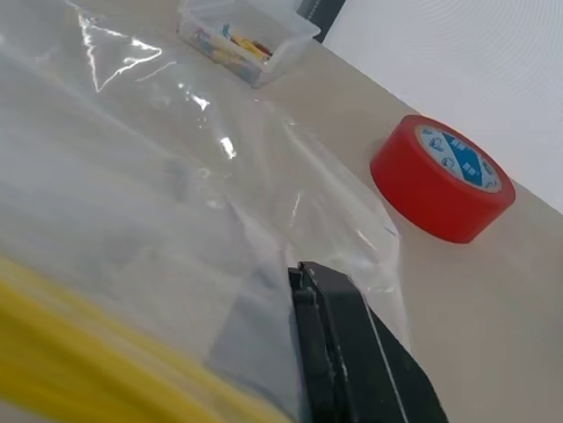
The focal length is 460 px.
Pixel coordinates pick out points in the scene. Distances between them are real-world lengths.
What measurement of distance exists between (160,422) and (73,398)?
27 mm

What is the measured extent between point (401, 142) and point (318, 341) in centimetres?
34.4

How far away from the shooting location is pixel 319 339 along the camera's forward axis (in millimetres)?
69

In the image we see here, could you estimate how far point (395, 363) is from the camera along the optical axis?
0.065 metres

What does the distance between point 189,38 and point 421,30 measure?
1.478 ft

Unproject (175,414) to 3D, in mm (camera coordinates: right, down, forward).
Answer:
(-16, 31, 67)

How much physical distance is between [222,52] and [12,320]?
0.334 meters

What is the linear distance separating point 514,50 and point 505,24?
4.0 centimetres

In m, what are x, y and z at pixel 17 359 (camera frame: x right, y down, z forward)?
(-0.055, 0.031, 0.089)

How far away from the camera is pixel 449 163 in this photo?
0.389 m

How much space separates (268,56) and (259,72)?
1.66 inches

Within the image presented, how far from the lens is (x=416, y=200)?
384mm

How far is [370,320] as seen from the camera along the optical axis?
70 mm

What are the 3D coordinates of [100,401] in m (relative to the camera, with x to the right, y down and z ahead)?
(-0.034, 0.036, 0.083)

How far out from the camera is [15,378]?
0.089 meters

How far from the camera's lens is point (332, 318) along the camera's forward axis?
0.068m

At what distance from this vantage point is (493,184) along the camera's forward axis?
0.400 m

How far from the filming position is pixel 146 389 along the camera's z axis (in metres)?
0.073
